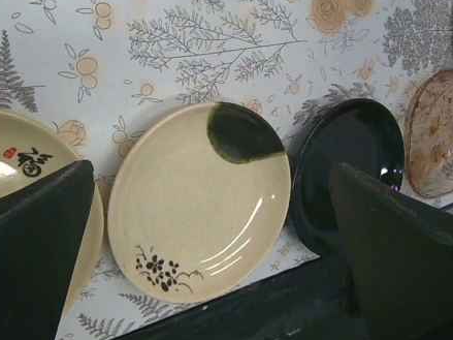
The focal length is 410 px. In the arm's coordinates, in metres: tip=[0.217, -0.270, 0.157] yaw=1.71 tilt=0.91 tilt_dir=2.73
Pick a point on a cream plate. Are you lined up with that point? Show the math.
Cream plate: at (200, 191)
Spot straight below the gripper: (96, 127)
Gap right in the image: about 0.076 m
Gap up in the image: about -0.055 m
Image right, in the arm's axes = (cos(yaw), sin(yaw)) = (cos(1.71), sin(1.71)) = (-0.139, 0.990)
Image up, in the arm's axes = (-sin(yaw), cos(yaw)) = (-0.990, -0.139)
Move = gap right * image right + gap up * image up = 0.076 * (-0.139, 0.990) + (-0.055) * (-0.990, -0.139) = (0.044, 0.083) m
New position = tip + move = (0.217, -0.270) + (0.044, 0.083) = (0.261, -0.187) m
Distance to move = sqrt(0.044^2 + 0.083^2) = 0.094 m
Lined up (within 0.02 m)? 0.094 >= 0.02, so no
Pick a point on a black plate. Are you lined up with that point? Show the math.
Black plate: at (359, 134)
Spot straight below the gripper: (96, 127)
Gap right in the image: about 0.244 m
Gap up in the image: about -0.025 m
Image right, in the arm's axes = (cos(yaw), sin(yaw)) = (cos(1.71), sin(1.71)) = (-0.139, 0.990)
Image up, in the arm's axes = (-sin(yaw), cos(yaw)) = (-0.990, -0.139)
Move = gap right * image right + gap up * image up = 0.244 * (-0.139, 0.990) + (-0.025) * (-0.990, -0.139) = (-0.009, 0.245) m
New position = tip + move = (0.217, -0.270) + (-0.009, 0.245) = (0.208, -0.025) m
Distance to move = sqrt((-0.009)^2 + 0.245^2) = 0.245 m
Lined up (within 0.02 m)? 0.245 >= 0.02, so no
